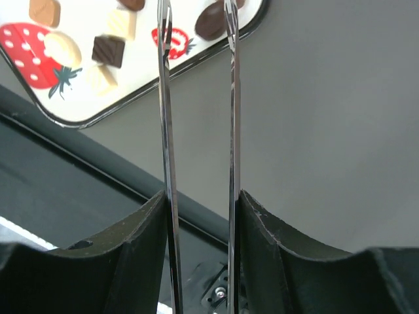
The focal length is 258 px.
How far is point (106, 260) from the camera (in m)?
0.052
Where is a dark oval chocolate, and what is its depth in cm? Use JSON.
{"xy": [211, 22], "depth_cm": 23.4}
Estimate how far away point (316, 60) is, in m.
0.252
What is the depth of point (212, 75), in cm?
26.3
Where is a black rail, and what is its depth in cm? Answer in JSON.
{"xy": [79, 177], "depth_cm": 30.6}
